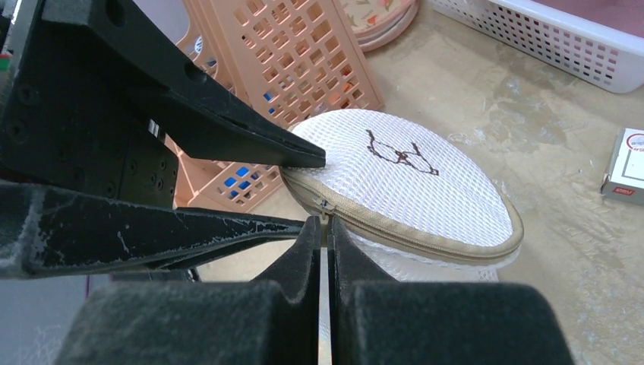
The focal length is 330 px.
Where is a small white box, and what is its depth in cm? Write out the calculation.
Pixel: (623, 186)
Edge pixels: (622, 130), (622, 201)
Size in pixels = 201 - 130 = 71 px
True size: about 6.2 cm
Distance = focal length * true size / size in pixels = 330 * 6.2 / 71 = 28.8 cm
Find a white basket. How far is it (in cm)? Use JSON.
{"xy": [586, 49], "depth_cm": 29.3}
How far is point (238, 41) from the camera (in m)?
0.29
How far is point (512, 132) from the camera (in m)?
0.36
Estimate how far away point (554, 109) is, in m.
0.35
